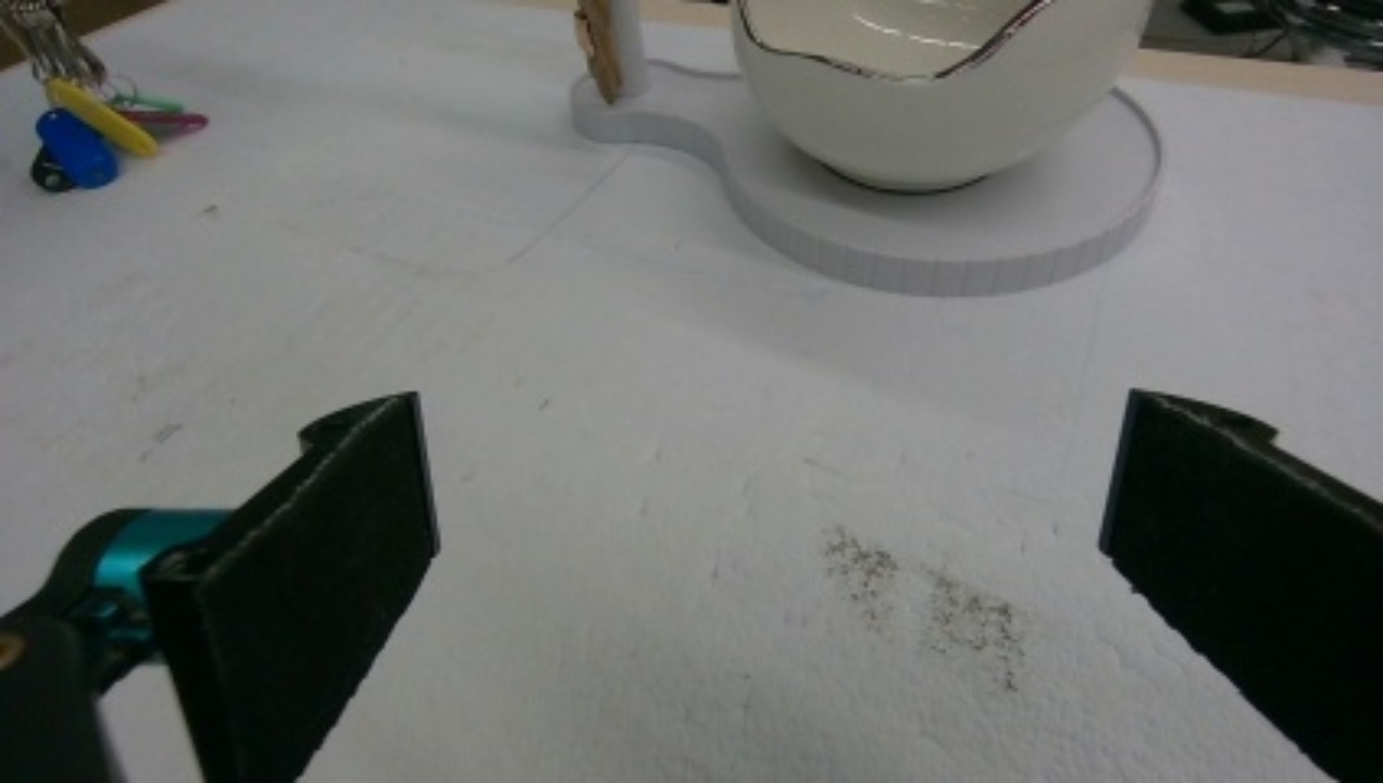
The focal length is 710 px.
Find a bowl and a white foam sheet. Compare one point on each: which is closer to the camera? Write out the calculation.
Bowl: pixel (918, 89), depth ≈ 20.4 cm
White foam sheet: pixel (774, 582), depth ≈ 17.8 cm
Comparison: 17.8 < 20.4
Answer: white foam sheet
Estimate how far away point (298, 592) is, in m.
0.06
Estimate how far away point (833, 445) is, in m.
0.20
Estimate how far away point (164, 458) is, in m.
0.23
